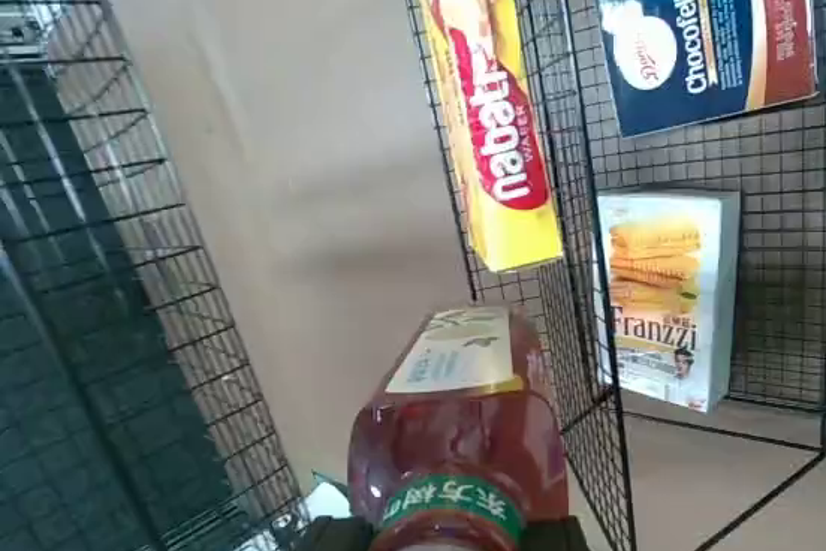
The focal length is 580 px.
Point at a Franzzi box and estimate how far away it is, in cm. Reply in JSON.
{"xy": [669, 244], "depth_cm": 40.0}
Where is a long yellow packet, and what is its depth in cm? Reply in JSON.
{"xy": [470, 27], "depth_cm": 23.9}
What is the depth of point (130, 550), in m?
1.57
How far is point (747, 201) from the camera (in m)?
0.40
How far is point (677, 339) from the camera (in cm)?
42.4
